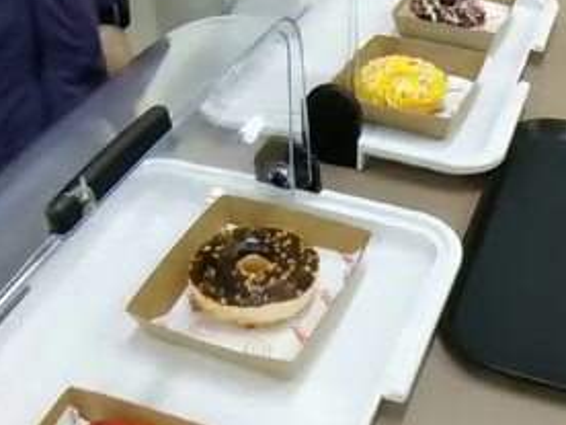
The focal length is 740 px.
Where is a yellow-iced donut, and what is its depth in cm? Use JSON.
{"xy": [390, 81], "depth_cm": 71.1}
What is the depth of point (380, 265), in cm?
57.1
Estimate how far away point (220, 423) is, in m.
0.469
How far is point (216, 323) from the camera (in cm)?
52.3
